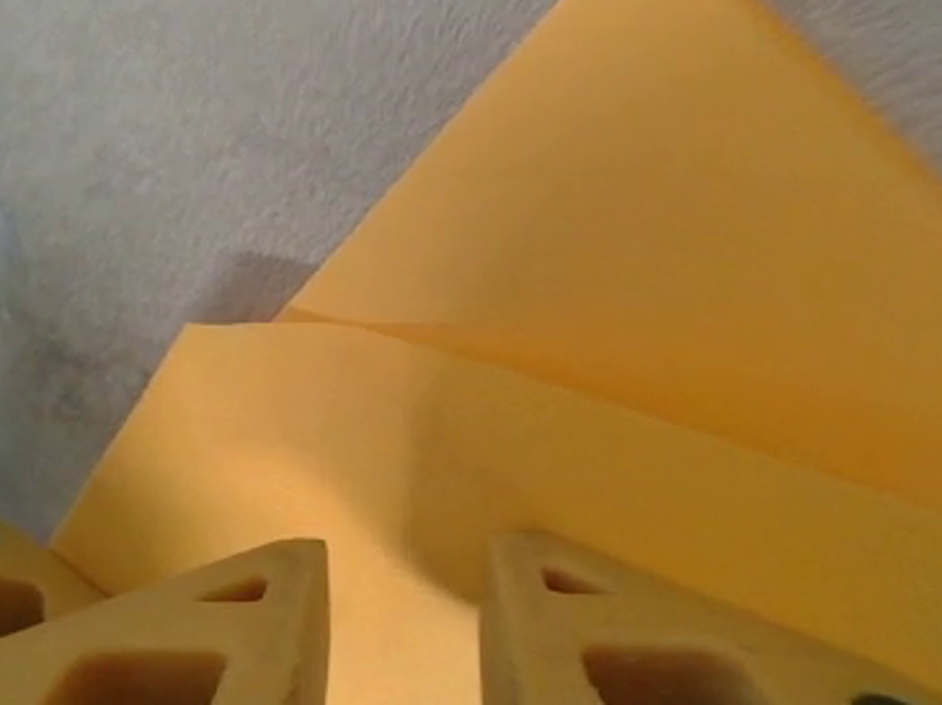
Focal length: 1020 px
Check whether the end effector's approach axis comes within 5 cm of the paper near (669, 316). Yes.
